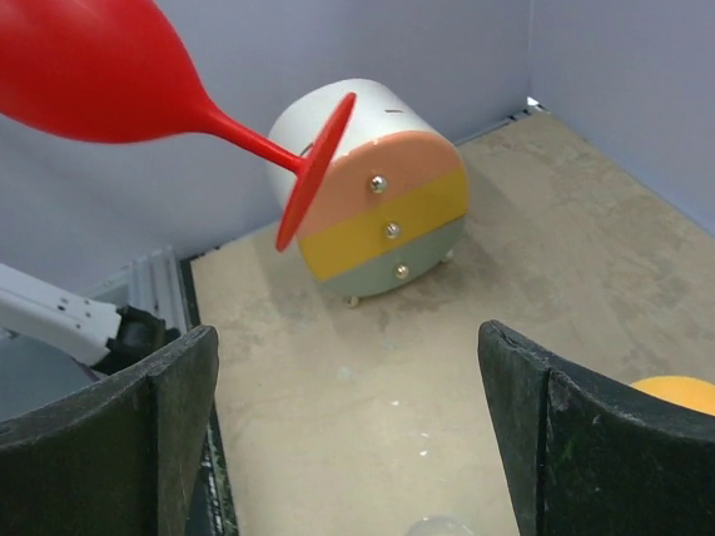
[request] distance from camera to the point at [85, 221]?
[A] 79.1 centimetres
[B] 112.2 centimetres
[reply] A
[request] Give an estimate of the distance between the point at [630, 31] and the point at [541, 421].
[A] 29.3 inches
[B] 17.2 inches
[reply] A
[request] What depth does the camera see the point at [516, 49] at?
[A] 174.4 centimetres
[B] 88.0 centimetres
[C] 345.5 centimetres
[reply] B
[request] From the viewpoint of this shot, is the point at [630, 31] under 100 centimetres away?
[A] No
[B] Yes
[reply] B
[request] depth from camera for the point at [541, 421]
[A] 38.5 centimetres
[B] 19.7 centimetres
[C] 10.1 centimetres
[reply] C
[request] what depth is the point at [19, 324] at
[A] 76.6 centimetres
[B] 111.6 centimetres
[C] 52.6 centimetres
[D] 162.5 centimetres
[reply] C
